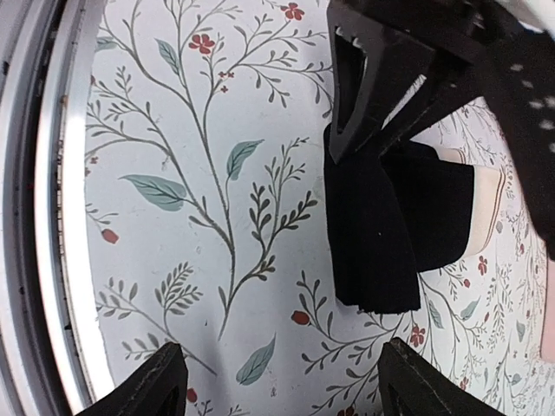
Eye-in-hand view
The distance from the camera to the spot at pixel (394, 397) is 0.080 m.
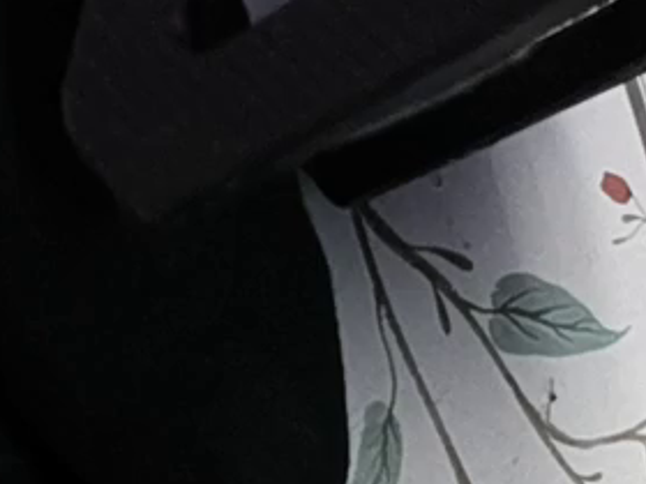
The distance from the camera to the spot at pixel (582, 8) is 0.050 m.
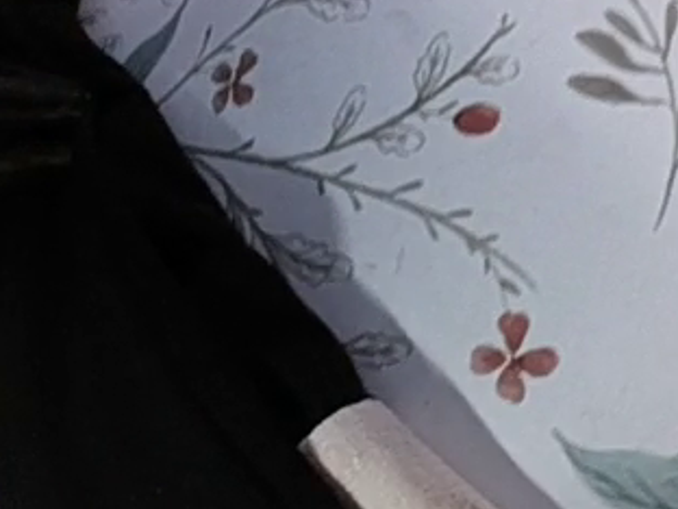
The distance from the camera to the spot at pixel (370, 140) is 0.126 m.
